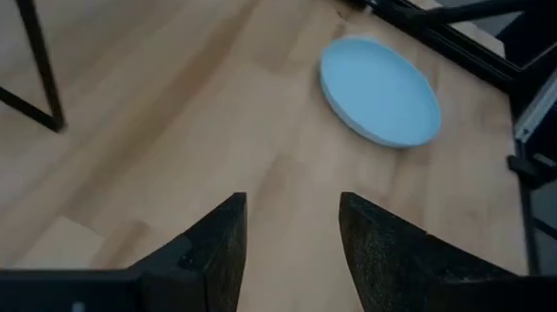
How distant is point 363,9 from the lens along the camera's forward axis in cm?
58.7

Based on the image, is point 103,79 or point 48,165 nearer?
point 48,165

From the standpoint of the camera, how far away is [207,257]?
0.206 feet

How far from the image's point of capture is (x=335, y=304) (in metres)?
0.301

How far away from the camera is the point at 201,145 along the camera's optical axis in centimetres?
33.2

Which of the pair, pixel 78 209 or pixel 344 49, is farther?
pixel 344 49

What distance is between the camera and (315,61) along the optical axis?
46.7cm

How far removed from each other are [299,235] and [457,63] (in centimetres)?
49.1

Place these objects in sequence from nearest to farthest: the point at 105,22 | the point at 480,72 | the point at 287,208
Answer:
the point at 287,208, the point at 105,22, the point at 480,72

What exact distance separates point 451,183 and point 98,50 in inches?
18.01

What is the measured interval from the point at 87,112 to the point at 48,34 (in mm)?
108

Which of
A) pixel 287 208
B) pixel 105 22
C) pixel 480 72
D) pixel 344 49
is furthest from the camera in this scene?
pixel 480 72

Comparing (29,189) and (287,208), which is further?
(287,208)

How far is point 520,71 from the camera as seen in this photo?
2.008 ft

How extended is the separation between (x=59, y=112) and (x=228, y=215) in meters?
0.257

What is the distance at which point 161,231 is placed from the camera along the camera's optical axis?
0.277 metres

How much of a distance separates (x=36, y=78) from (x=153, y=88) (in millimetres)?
107

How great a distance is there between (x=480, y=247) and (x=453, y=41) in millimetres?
395

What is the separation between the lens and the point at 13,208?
244mm

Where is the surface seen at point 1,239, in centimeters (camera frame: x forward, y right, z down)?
(23.2, -20.2, 6.1)

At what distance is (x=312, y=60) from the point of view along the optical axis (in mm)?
466

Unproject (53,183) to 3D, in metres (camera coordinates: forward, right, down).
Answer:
(0.263, -0.186, 0.023)

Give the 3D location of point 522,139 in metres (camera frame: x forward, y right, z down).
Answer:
(0.557, 0.405, -0.027)
